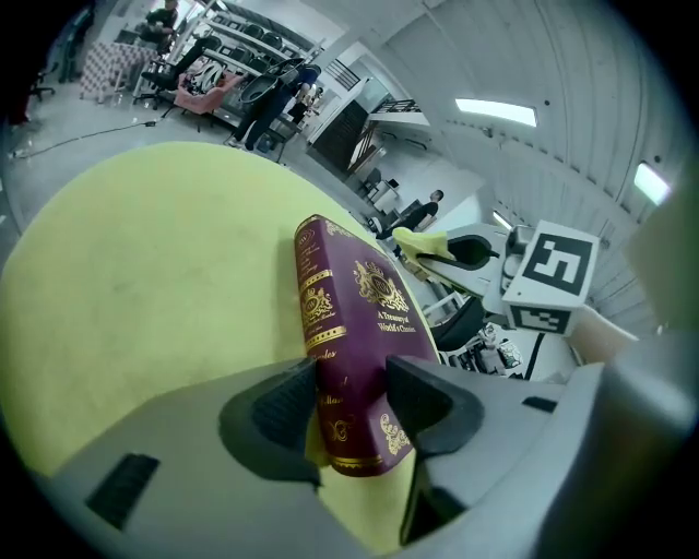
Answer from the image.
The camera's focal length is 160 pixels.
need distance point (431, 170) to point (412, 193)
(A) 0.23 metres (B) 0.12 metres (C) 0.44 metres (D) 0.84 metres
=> (D) 0.84 metres
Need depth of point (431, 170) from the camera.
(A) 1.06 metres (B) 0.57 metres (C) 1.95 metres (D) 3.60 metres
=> (D) 3.60 metres
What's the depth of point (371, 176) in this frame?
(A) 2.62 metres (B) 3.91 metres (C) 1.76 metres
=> (B) 3.91 metres
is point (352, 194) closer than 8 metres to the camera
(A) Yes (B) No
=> (A) Yes
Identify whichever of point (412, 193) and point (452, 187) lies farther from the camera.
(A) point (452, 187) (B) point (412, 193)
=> (B) point (412, 193)
